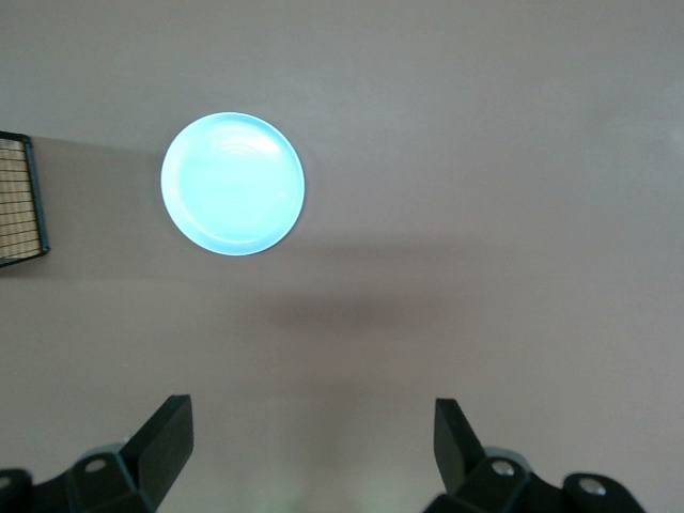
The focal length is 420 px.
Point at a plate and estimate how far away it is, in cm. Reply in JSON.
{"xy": [231, 170], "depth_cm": 55.3}
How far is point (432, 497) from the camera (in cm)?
67.5
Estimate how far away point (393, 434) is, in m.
0.65
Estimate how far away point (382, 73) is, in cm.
53.7
